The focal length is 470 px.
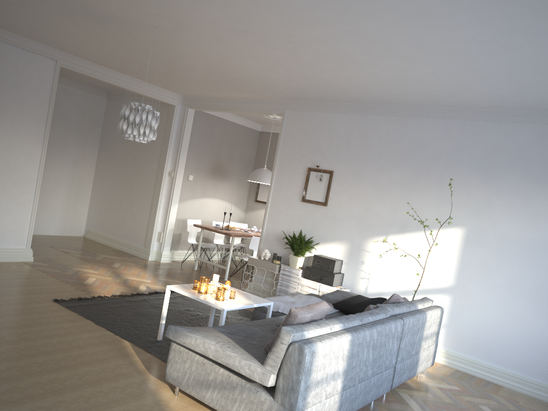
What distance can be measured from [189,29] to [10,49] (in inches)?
113

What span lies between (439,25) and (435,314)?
8.50ft

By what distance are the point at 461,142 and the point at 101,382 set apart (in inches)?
168

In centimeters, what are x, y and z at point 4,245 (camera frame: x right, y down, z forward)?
(-344, 42, 605)

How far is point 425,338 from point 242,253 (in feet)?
18.8

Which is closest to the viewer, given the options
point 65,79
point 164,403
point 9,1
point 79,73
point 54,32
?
point 164,403

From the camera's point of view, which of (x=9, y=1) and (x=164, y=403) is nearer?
(x=164, y=403)

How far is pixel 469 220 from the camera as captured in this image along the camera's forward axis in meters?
5.13

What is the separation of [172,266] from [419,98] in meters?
4.68

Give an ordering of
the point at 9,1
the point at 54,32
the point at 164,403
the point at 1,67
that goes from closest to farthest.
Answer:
the point at 164,403 < the point at 9,1 < the point at 54,32 < the point at 1,67

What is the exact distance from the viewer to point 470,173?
5.16 meters

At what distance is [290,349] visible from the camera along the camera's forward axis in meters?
2.68

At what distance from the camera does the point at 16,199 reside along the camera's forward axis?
6.07m

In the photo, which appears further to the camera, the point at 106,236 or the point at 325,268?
the point at 106,236

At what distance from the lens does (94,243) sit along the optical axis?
862 centimetres

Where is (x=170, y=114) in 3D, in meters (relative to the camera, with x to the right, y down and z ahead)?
(-1.71, -1.63, 7.89)

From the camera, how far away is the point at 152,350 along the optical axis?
157 inches

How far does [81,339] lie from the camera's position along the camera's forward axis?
3.95m

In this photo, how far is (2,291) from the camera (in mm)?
4825

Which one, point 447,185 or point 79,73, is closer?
point 447,185

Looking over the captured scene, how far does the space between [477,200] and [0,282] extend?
17.1 feet

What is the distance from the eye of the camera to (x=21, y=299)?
4.68 meters

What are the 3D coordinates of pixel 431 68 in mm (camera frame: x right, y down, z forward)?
(1347, -1237, 4056)
